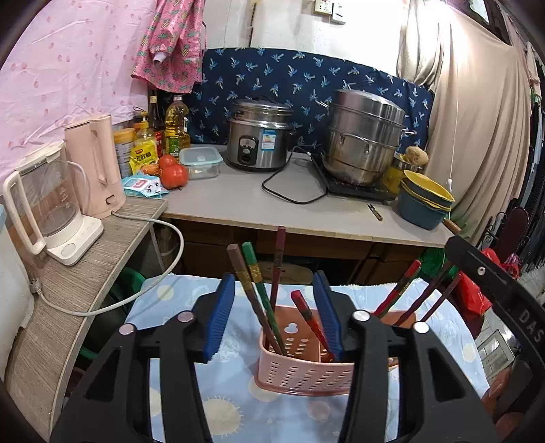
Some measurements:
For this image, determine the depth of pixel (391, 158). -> 65.9 cm.
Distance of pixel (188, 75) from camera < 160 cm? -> Yes.
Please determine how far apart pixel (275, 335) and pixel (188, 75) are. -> 100.3 cm.
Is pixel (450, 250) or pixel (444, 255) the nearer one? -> Pixel (450, 250).
